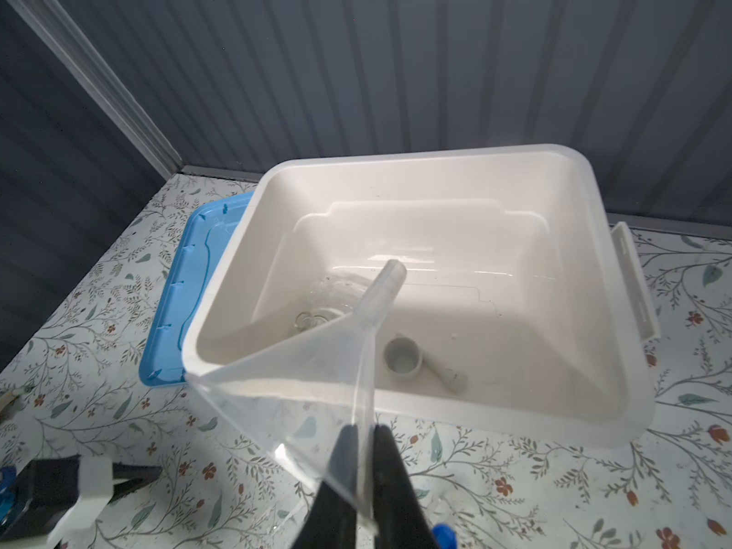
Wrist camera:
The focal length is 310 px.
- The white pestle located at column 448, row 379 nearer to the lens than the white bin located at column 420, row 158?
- No.
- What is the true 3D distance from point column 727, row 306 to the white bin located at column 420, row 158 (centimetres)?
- Roughly 37.3 cm in a straight line.
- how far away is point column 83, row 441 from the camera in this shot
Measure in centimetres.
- Point column 83, row 441 sits about 42.3 cm away.
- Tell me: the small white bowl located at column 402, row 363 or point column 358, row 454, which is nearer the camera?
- Point column 358, row 454 sits closer.
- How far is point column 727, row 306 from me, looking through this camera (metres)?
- 0.338 m, roughly.
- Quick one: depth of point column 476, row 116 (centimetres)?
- I'd say 40.8 cm.
